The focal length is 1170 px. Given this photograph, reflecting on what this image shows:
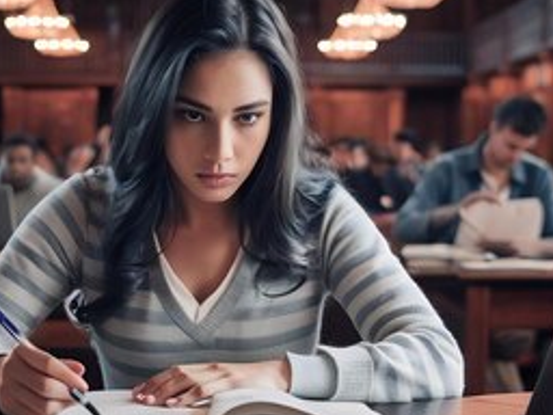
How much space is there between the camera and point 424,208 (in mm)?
4873

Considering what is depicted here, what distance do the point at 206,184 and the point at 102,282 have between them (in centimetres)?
31

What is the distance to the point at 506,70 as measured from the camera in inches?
611

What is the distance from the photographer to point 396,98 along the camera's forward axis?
17.5 metres

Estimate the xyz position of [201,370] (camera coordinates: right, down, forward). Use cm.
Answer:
(-9, 20, 144)

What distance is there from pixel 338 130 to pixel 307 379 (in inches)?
637

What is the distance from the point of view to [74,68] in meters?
16.5

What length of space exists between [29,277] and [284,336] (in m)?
0.40

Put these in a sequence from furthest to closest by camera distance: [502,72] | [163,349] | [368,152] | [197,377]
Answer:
1. [502,72]
2. [368,152]
3. [163,349]
4. [197,377]

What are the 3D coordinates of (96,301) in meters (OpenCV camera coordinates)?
(-0.27, 0.14, 1.77)

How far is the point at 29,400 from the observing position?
1.37 meters

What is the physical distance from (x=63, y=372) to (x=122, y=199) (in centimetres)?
46

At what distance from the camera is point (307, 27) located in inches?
684

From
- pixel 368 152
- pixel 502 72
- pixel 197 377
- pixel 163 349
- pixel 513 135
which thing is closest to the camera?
pixel 197 377

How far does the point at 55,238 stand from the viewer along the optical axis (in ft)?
5.97

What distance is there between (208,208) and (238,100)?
0.27 m

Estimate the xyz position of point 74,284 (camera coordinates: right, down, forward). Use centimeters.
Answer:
(-32, 12, 186)

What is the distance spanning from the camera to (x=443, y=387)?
166cm

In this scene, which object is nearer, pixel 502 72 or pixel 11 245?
pixel 11 245

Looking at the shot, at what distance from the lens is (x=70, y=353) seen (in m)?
3.86

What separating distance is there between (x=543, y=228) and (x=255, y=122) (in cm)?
322

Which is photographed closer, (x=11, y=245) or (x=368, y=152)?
(x=11, y=245)

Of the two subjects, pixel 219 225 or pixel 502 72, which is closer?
pixel 219 225
